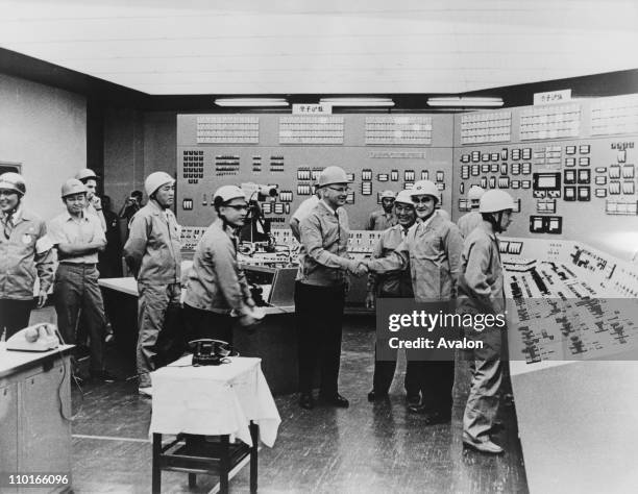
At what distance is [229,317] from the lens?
13.3ft

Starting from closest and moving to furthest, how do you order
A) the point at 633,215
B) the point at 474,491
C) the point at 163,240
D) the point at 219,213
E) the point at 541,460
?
the point at 541,460, the point at 474,491, the point at 219,213, the point at 163,240, the point at 633,215

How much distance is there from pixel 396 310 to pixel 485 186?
9.76ft

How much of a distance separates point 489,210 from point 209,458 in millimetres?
1926

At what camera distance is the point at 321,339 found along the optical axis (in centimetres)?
477

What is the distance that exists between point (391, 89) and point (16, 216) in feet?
19.1

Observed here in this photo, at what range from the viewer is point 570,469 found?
2645mm

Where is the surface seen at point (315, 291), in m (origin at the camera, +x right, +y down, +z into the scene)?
(-0.02, 0.30, 4.65)

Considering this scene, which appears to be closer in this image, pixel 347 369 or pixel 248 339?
pixel 248 339

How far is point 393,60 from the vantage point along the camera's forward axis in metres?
7.20

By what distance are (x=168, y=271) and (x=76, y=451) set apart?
144 centimetres

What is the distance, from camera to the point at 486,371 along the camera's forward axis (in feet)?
12.2

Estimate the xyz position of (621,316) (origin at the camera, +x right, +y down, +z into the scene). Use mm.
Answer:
(1416, 324, 3219)

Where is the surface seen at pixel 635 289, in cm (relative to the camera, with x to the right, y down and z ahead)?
(150, 20, 327)

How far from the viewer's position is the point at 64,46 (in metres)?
6.93

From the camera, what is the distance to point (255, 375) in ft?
10.5

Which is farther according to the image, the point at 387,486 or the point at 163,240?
the point at 163,240

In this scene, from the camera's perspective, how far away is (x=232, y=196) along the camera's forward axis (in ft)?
12.8

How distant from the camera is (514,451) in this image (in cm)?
387

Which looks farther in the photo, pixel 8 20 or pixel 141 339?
pixel 8 20

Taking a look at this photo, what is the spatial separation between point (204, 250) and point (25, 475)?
61.0 inches

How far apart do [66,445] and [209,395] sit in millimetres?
812

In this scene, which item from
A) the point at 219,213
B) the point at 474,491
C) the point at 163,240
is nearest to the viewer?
the point at 474,491
